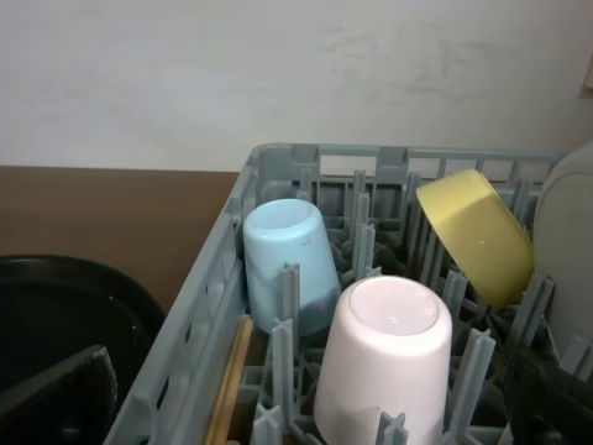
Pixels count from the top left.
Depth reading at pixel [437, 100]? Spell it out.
fifty-five centimetres
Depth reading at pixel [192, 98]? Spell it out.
fifty-eight centimetres
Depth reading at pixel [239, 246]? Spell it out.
thirty-one centimetres
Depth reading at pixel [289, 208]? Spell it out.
twenty-nine centimetres
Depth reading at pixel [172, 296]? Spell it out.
thirty-eight centimetres
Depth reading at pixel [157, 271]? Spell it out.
forty-one centimetres
